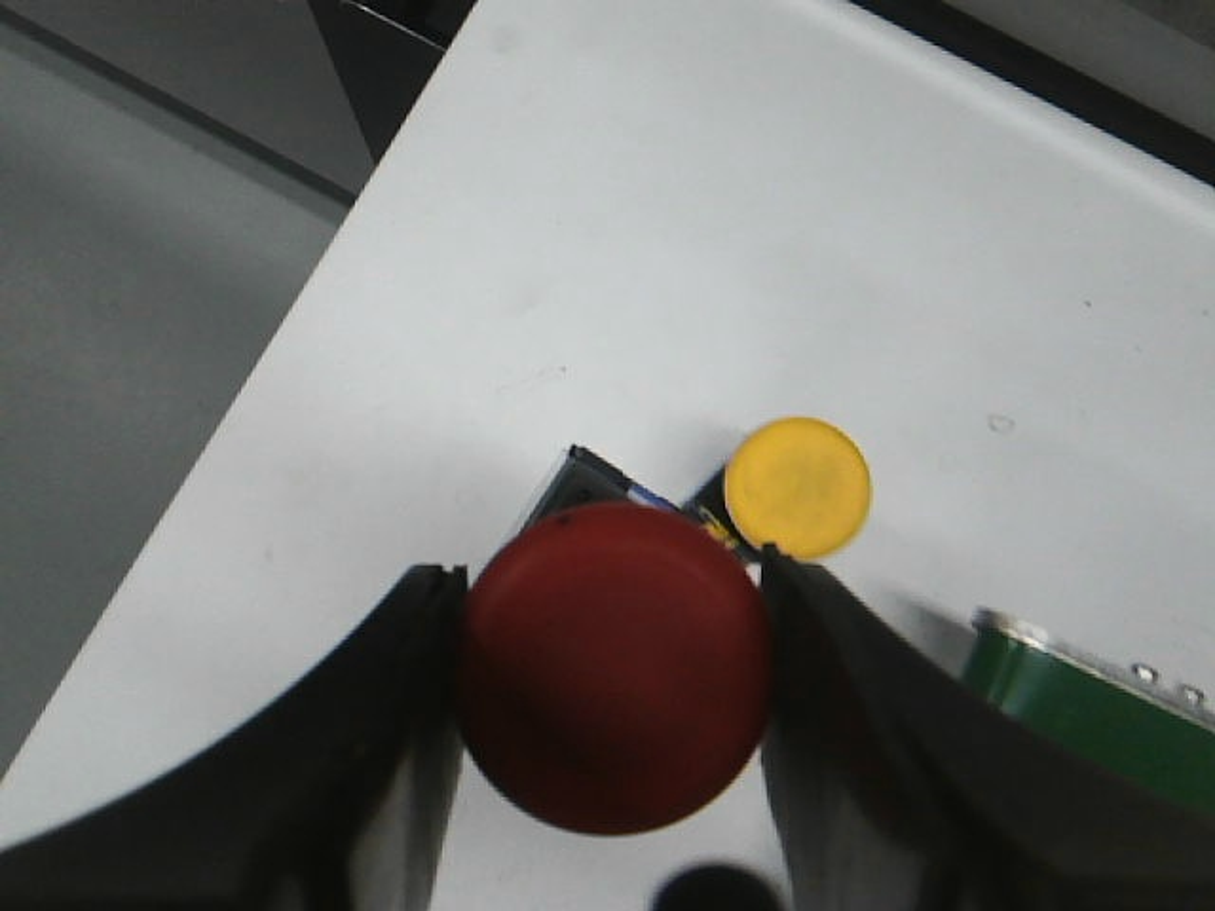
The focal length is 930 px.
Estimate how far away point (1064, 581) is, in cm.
31.6
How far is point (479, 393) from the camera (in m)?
0.31
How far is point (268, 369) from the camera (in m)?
0.31
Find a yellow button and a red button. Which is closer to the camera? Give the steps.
Yellow button: pixel (800, 488), depth ≈ 23.9 cm
Red button: pixel (617, 640), depth ≈ 10.9 cm
Comparison: 10.9 < 23.9
Closer: red button
